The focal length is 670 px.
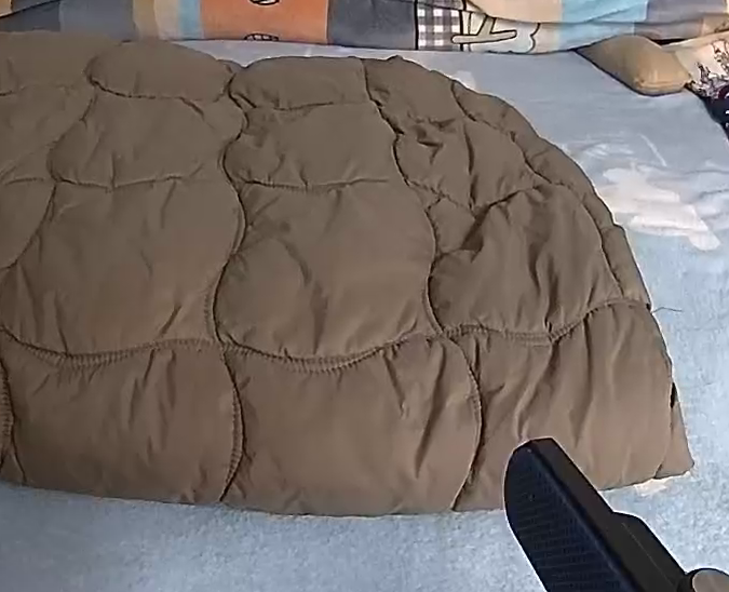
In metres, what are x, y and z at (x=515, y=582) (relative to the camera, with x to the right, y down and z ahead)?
(0.071, 0.125, 0.270)

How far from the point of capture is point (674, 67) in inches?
31.42

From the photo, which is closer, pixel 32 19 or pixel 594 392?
pixel 594 392

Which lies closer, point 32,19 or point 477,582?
point 477,582

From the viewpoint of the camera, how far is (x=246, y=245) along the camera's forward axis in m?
0.292

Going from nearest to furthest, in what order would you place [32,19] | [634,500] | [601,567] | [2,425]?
[601,567] < [2,425] < [634,500] < [32,19]

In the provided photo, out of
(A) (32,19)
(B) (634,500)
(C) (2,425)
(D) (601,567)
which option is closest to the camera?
(D) (601,567)

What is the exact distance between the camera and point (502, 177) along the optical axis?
36.9 centimetres

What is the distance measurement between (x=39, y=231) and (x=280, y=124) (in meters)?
0.150

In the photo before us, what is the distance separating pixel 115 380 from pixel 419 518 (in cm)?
14.6

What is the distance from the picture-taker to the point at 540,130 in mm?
654

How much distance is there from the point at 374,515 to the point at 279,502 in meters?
0.040

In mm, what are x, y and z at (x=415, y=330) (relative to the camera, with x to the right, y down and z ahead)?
(21, 14, 280)

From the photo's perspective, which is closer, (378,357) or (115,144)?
(378,357)

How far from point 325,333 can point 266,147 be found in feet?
0.414

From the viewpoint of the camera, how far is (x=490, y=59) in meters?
0.847

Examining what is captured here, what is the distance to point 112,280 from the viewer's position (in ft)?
0.866

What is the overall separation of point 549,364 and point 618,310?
4.7 centimetres

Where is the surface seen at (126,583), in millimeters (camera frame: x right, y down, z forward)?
(-95, 124, 250)

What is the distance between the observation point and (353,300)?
279 millimetres

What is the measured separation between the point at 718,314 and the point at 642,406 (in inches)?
7.75

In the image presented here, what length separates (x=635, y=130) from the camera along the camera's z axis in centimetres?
68.7

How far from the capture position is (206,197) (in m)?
0.308
